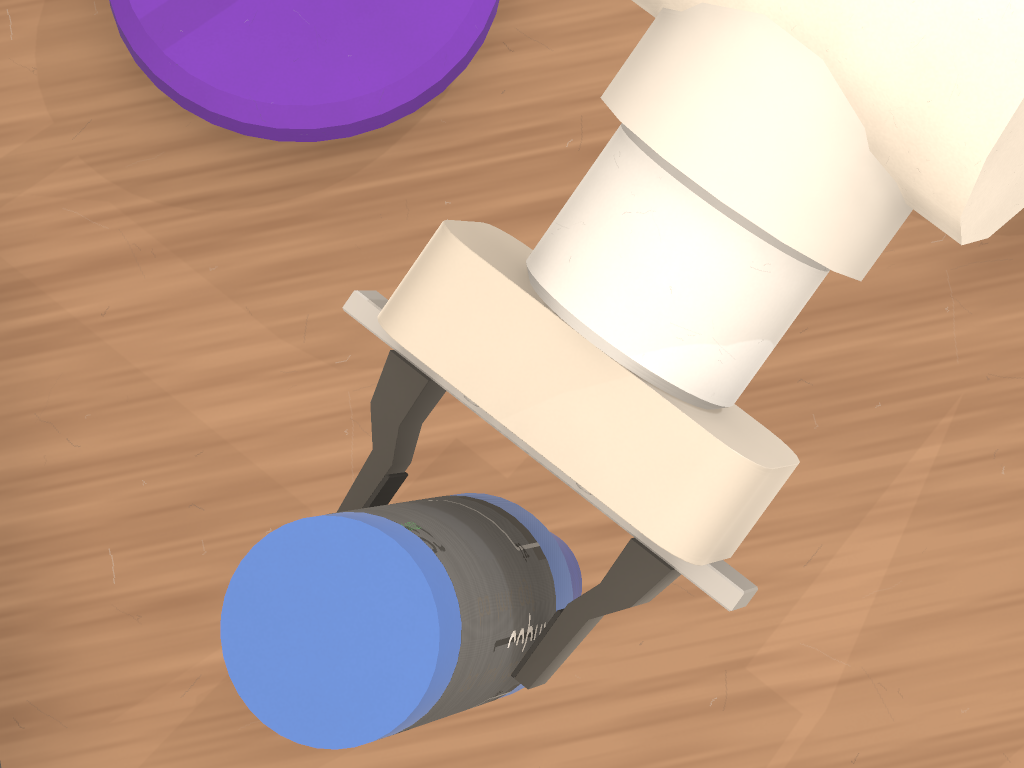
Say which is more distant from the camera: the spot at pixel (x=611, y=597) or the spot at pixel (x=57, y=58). The spot at pixel (x=57, y=58)
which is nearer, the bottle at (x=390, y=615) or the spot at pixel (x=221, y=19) The bottle at (x=390, y=615)
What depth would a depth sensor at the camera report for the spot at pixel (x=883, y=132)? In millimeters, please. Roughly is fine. 777 millimeters
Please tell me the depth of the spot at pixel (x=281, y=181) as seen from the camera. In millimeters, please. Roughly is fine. 1013 millimeters
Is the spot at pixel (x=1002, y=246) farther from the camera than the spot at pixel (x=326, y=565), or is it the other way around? The spot at pixel (x=1002, y=246)
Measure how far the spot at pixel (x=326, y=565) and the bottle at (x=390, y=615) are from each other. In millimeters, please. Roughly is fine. 18 millimeters
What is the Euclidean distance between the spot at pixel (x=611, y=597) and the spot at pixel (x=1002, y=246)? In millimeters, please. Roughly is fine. 234 millimeters
